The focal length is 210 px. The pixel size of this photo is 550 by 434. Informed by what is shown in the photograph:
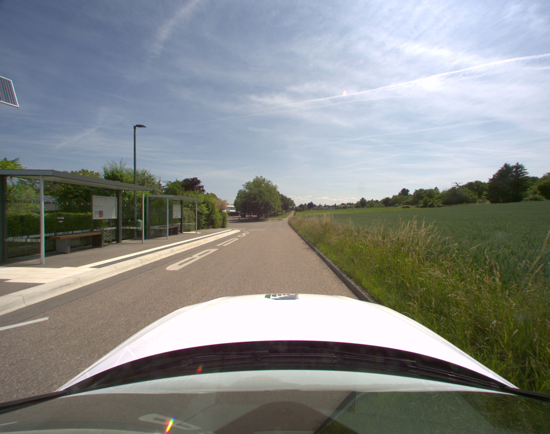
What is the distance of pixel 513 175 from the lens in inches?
2262

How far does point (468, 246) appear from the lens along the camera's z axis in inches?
137

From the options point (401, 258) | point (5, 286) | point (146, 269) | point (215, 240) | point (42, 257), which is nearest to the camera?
point (401, 258)

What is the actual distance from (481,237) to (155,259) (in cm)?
925

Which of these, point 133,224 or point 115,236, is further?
point 133,224

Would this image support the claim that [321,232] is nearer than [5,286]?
No

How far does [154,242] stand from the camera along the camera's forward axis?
10.3 meters

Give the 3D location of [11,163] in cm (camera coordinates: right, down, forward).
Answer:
(-892, -174, 687)

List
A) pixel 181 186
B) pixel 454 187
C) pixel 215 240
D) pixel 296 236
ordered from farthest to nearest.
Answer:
pixel 454 187
pixel 181 186
pixel 296 236
pixel 215 240

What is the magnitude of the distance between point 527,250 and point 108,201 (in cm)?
1281

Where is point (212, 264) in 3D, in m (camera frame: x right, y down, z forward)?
(-2.14, 1.55, 6.65)

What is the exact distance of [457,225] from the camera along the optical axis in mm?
7019

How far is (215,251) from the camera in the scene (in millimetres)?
9198

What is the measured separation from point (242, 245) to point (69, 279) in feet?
22.6

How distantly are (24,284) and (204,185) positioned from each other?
6257cm

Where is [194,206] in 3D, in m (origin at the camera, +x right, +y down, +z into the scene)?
(-7.81, -0.89, 18.97)

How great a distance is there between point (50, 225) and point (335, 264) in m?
10.1

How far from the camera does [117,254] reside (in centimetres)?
717

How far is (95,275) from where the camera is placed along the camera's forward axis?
16.4 feet

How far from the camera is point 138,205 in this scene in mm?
9691

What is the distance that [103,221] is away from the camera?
9.56 m

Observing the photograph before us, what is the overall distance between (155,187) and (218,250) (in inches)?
265

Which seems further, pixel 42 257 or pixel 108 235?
pixel 108 235
